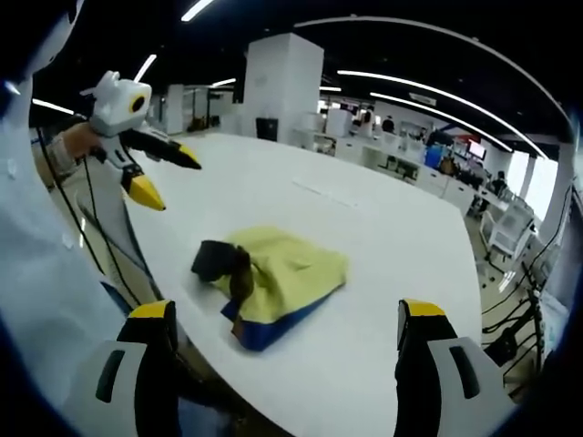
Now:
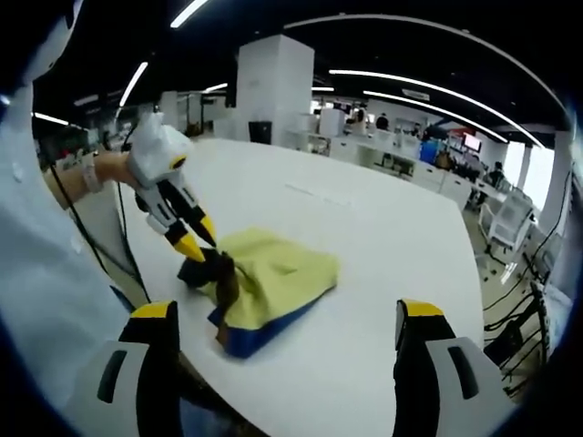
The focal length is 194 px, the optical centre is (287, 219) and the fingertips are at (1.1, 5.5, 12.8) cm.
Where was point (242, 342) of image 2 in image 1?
[256, 335]
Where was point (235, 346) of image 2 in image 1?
[250, 339]
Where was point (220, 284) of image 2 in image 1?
[234, 278]
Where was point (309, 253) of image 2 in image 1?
[320, 251]
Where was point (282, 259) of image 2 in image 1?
[295, 255]
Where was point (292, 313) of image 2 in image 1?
[305, 308]
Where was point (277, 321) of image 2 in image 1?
[291, 316]
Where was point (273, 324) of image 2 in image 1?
[287, 319]
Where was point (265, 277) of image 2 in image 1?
[280, 272]
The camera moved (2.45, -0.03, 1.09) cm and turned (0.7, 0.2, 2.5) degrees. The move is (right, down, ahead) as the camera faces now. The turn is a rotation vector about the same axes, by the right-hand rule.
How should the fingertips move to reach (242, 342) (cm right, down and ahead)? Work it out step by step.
Same point in image 1: (256, 335)
Lens distortion: too large to triangulate
Depth by eye ≈ 21.4 cm
Right of the camera ≈ -6.0 cm
Down from the camera ≈ 16.3 cm
Offset = (right, down, depth) − fingertips = (-6.0, 16.3, 21.4) − (1.1, 5.5, 12.8) = (-7.1, 10.8, 8.6) cm
If I closed now, would that point be between the fingertips? no
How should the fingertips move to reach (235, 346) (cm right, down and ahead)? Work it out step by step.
Same point in image 1: (250, 339)
Lens distortion: too large to triangulate
Depth by eye ≈ 20.7 cm
Right of the camera ≈ -6.8 cm
Down from the camera ≈ 16.7 cm
Offset = (right, down, depth) − fingertips = (-6.8, 16.7, 20.7) − (1.1, 5.5, 12.8) = (-7.9, 11.2, 7.9) cm
If I closed now, would that point be between the fingertips? no
